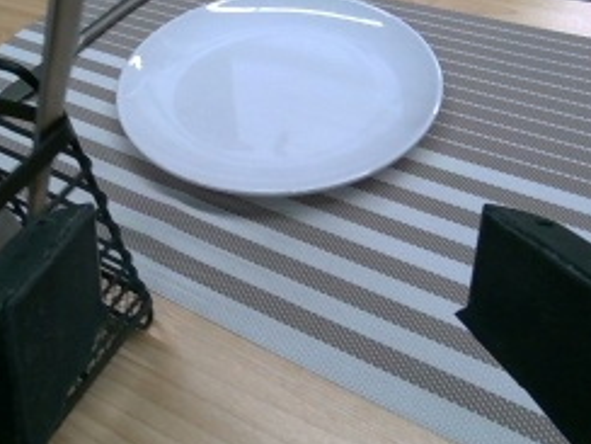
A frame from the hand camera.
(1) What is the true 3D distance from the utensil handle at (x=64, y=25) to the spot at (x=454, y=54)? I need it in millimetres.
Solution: approx 300 millimetres
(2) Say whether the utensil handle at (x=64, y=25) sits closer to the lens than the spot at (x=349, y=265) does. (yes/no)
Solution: yes
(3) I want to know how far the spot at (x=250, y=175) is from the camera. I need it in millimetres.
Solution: It's about 283 millimetres away.
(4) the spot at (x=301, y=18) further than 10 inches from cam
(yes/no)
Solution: yes
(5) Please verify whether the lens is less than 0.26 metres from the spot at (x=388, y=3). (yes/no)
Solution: no
